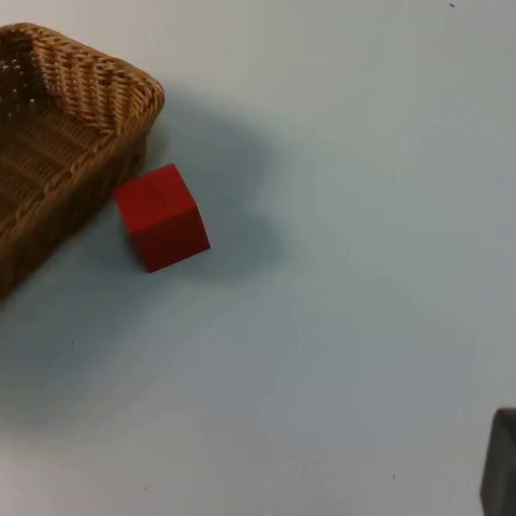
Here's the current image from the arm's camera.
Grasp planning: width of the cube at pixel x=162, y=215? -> about 4.8 cm
